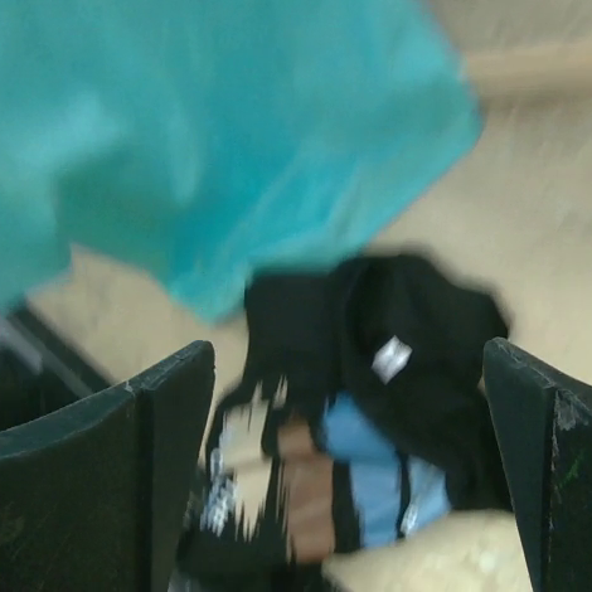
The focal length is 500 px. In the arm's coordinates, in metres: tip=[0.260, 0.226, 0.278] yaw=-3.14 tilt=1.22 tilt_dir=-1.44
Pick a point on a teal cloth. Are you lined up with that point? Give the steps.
Teal cloth: pixel (202, 135)
Going straight down, the gripper lands at: (455, 405)
Offset right in the picture ≈ -0.181 m
Offset up in the picture ≈ 0.216 m
Picture right, in the arm's axes = (cos(yaw), sin(yaw)) = (cos(-3.14), sin(-3.14)) = (-1.000, -0.002)
Picture up, in the arm's axes = (-sin(yaw), cos(yaw)) = (0.002, -1.000)
Move = offset right · picture right + offset up · picture up = -0.181 · (-1.000, -0.002) + 0.216 · (0.002, -1.000) = (0.181, -0.216) m
Goal = tip + move = (0.260, 0.226) + (0.181, -0.216) = (0.441, 0.010) m
Distance to move = √(0.181² + (-0.216)²) = 0.282 m
Lined up (within 0.02 m)? 0.282 ≥ 0.02, so no
